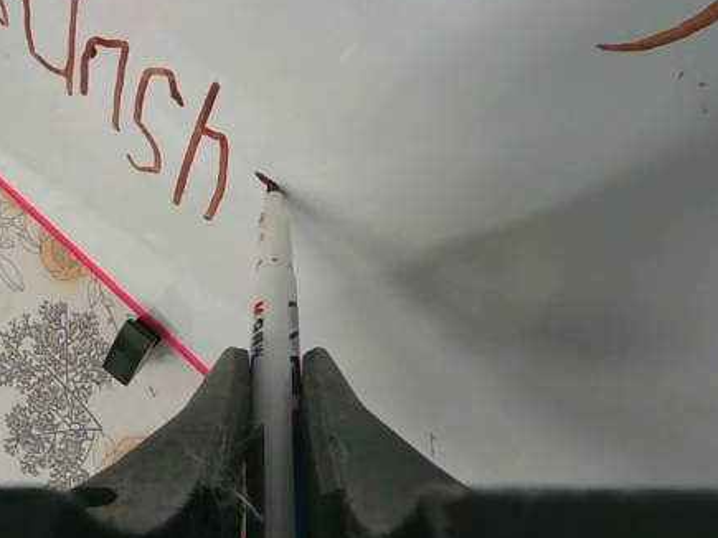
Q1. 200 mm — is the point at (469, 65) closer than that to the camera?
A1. yes

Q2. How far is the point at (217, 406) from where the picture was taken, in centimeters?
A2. Its depth is about 10.6 cm.

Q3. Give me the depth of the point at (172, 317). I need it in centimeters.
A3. Somewhere near 26.0 cm.

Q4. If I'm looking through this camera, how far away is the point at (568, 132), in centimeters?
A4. Its depth is about 13.2 cm.

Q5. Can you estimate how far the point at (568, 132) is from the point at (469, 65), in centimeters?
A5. They're about 2.2 cm apart.

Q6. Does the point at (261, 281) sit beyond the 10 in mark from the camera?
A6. no

